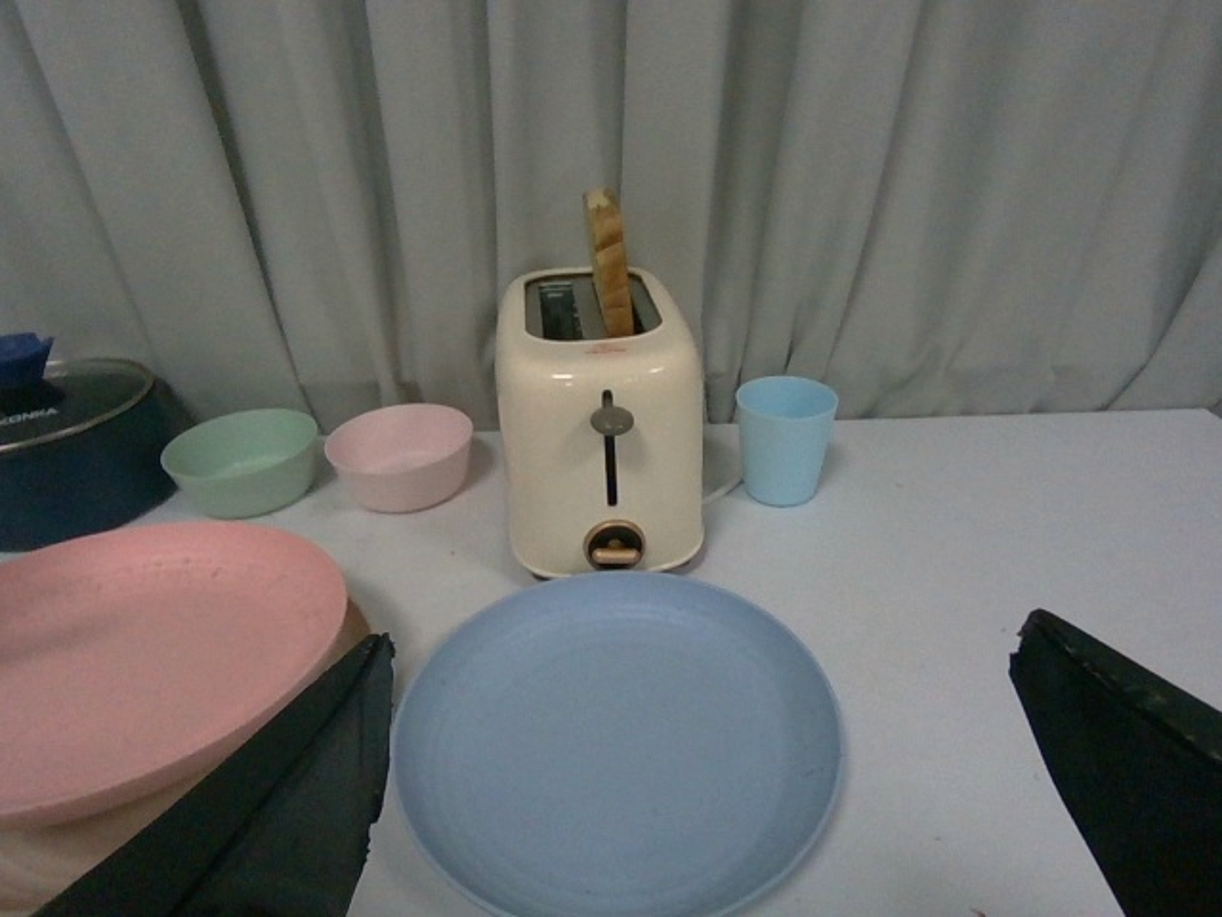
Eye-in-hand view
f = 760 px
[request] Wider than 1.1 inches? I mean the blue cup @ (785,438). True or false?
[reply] true
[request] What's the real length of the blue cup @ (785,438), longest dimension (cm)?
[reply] about 10.9 centimeters
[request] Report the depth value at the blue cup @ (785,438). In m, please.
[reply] about 0.564 meters
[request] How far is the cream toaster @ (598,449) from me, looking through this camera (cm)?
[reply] about 45.2 centimeters
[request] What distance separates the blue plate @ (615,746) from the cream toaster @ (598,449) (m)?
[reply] about 0.166 meters
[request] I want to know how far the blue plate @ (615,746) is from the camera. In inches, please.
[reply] about 15.6 inches
